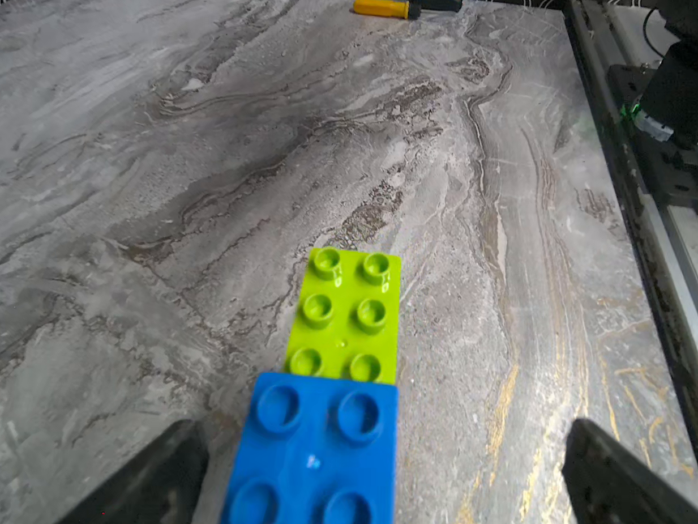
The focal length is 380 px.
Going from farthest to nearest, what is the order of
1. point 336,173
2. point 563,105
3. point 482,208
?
1. point 563,105
2. point 336,173
3. point 482,208

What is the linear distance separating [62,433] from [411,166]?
0.27 m

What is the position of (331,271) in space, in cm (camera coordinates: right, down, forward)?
(-0.5, 0.2, 12.2)

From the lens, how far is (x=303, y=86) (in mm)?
386

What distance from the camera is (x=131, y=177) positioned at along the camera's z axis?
313 mm

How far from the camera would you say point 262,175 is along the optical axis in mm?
312

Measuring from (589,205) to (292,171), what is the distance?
0.24 m

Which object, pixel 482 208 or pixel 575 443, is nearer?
pixel 575 443

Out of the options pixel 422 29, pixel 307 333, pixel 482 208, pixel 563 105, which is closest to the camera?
pixel 307 333

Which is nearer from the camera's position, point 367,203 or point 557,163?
point 367,203

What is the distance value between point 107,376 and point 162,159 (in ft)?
0.56

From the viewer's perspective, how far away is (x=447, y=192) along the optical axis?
29.6 cm

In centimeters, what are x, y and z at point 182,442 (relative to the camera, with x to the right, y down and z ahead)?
(-3.7, 3.8, 9.5)

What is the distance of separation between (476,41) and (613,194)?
0.858ft

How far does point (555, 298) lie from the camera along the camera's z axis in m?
0.24

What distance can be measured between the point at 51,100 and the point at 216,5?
23.9 cm

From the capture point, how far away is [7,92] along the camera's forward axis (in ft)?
1.26

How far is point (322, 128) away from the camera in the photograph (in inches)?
13.64

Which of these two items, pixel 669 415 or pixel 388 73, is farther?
pixel 388 73

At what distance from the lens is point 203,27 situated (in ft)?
1.52

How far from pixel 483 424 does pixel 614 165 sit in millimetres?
256

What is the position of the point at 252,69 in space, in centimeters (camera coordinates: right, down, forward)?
(-10.2, -19.4, 40.5)

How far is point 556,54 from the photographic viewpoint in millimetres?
422
